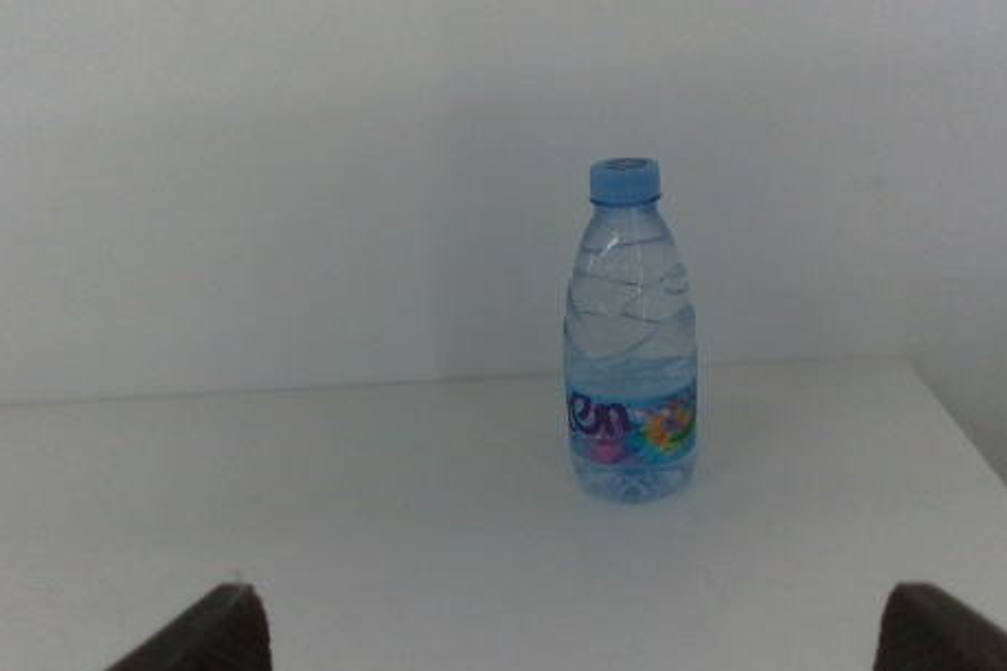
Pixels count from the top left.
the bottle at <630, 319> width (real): 6 cm
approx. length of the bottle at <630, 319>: 17 cm
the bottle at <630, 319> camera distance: 46 cm
